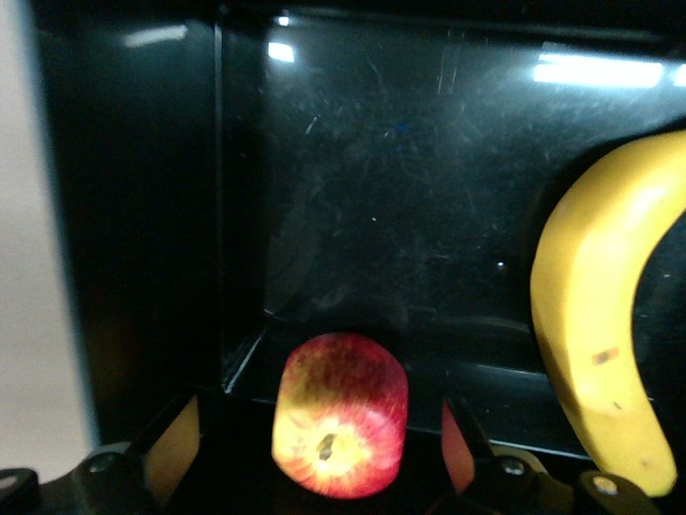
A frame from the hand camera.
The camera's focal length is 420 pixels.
Can the camera see the box floor right now? Answer yes or no.
yes
Give a pixel on a banana, and its distance along the optical axis in cm.
(x=599, y=322), 18 cm
Could you work out the distance between the spot at pixel (x=177, y=114) and the spot at pixel (x=235, y=266)? No need to be exact.
9 cm
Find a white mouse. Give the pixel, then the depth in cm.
I can't spot any white mouse.
Point to a red-yellow apple.
(x=340, y=413)
